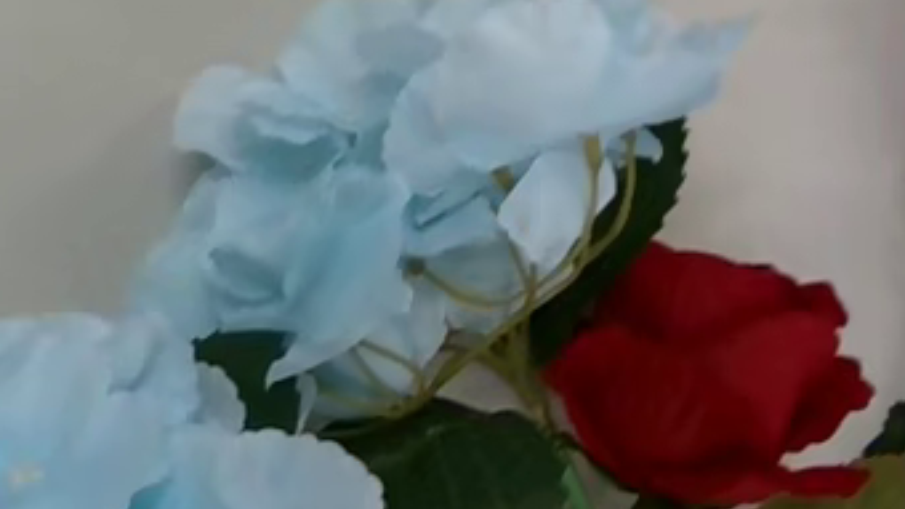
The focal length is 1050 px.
In the real world, how wide is the red rose located at column 696, row 379, in cm? Roughly is fine. Digits only.
7

Camera-to-red rose located at column 696, row 379 range, in cm? Roughly is fine. Digits only.
24

